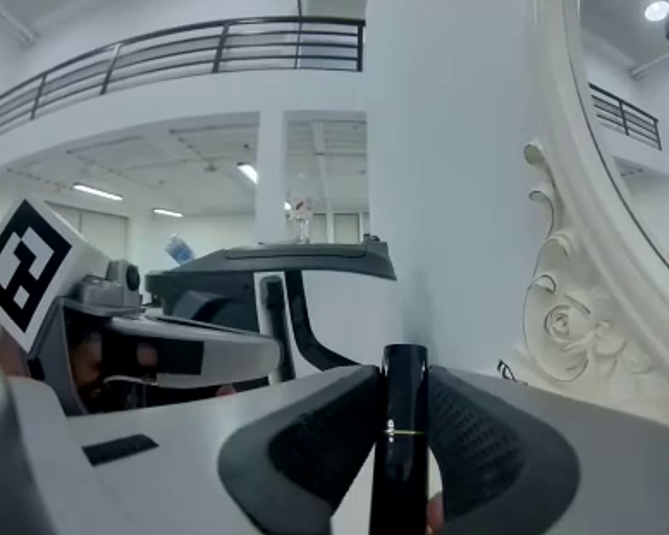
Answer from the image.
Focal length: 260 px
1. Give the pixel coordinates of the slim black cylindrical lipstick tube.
(399, 467)
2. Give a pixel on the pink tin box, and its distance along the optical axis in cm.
I'd need a view that shows the pink tin box, and this one doesn't.
